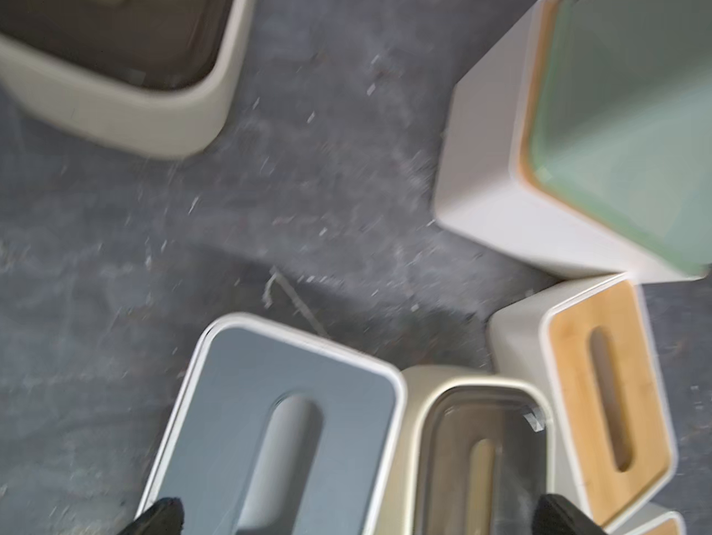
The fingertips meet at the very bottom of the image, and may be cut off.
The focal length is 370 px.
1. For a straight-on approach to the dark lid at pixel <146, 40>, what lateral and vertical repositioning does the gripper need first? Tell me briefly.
10 centimeters left and 12 centimeters up in the gripper's frame.
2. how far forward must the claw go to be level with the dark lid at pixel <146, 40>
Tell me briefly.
15 centimeters forward.
